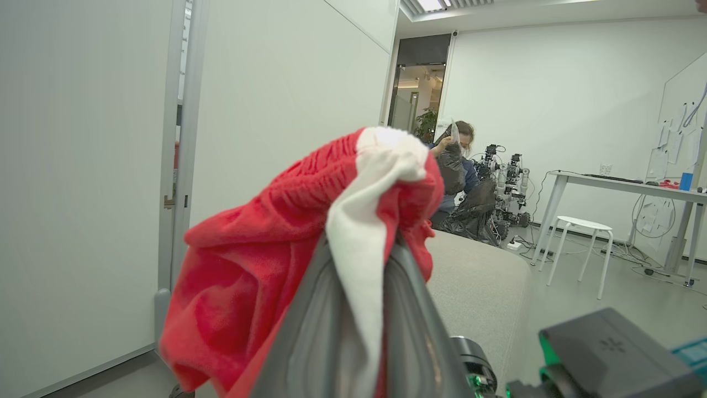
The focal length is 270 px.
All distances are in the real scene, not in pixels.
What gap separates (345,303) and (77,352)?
0.90 metres

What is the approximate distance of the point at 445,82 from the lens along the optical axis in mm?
4297

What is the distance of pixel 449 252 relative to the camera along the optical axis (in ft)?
3.19

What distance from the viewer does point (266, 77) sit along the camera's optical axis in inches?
34.33

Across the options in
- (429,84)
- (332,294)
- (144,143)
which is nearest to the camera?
(332,294)

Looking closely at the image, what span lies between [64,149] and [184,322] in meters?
0.69

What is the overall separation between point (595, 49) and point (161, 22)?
4530 mm

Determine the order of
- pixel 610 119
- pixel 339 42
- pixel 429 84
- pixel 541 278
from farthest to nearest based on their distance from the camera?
pixel 429 84
pixel 610 119
pixel 541 278
pixel 339 42

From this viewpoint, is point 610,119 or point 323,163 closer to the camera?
point 323,163

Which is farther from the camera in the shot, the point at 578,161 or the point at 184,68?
the point at 578,161

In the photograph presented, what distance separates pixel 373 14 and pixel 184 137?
1.06 meters

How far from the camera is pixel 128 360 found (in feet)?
2.40

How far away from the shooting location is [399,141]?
3.12 inches

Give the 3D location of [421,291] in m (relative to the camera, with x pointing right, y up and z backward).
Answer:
(0.017, -0.024, -0.066)

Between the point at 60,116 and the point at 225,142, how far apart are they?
358 millimetres

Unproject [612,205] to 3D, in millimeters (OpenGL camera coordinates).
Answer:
(3092, -169, -3115)

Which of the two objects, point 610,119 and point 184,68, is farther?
point 610,119

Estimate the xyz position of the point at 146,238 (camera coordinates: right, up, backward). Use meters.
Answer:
(-0.530, -0.121, -0.676)

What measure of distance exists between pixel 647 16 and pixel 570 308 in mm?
3707

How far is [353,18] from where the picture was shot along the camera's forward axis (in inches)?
45.96

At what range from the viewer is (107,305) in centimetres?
62.7

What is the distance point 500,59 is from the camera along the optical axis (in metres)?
3.85

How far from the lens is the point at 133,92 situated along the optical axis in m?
0.60
